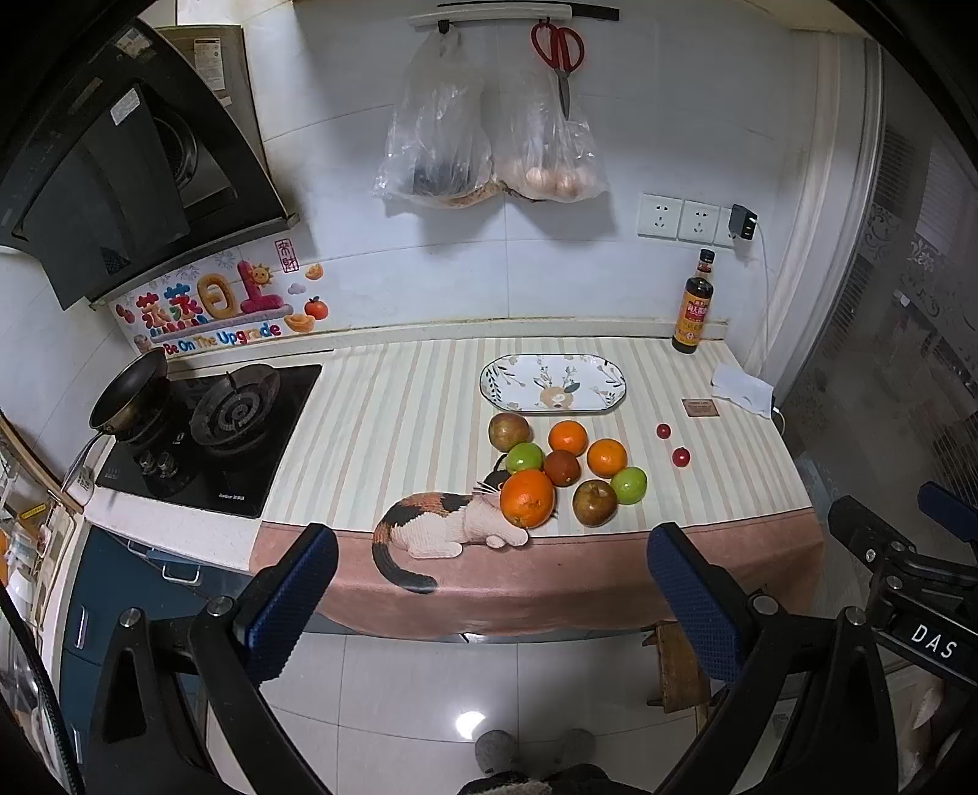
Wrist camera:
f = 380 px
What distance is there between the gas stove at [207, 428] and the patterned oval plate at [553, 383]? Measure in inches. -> 29 inches.
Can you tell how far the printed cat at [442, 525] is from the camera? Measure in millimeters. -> 526 millimeters.
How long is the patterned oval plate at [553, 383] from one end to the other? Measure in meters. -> 0.28 meters.
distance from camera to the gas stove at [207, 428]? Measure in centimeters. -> 64 centimeters.
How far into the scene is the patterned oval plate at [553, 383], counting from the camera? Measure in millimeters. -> 704 millimeters.
